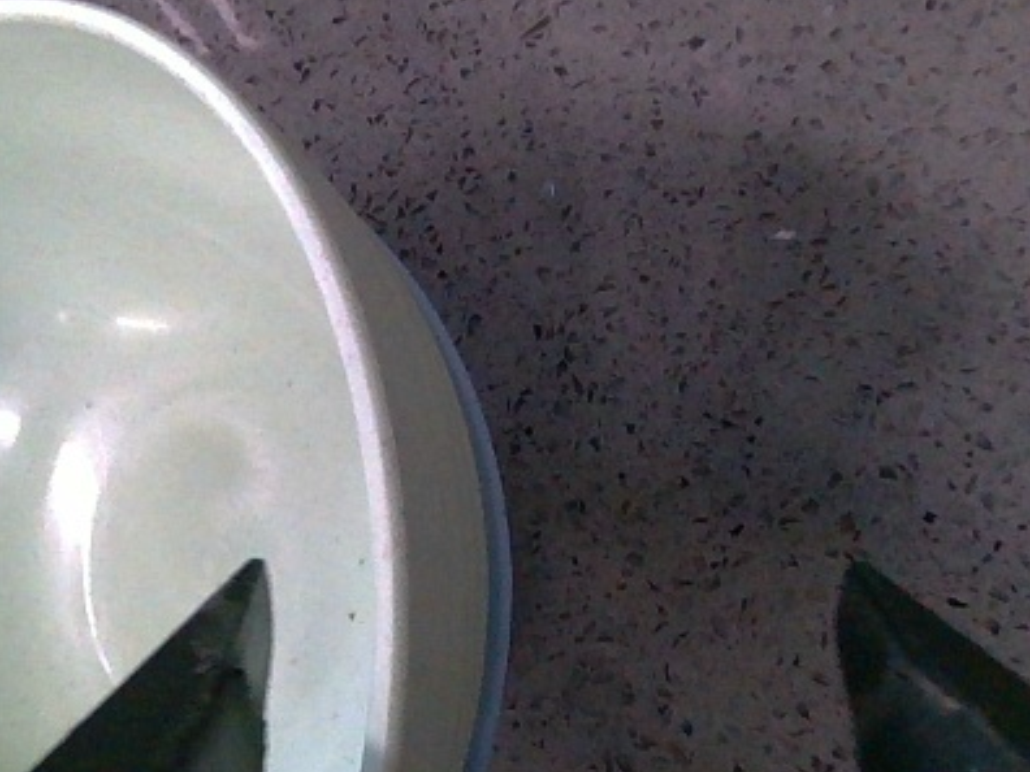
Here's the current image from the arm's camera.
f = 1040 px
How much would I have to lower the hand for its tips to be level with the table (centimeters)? Roughly 7.5 centimeters.
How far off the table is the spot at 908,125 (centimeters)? Roughly 0.0 centimeters.
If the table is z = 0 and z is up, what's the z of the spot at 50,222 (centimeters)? Roughly 3.7 centimeters.
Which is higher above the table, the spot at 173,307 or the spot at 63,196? The spot at 63,196.
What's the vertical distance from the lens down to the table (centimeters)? Roughly 17.8 centimeters.
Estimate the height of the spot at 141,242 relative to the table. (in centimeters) Roughly 2.9 centimeters.
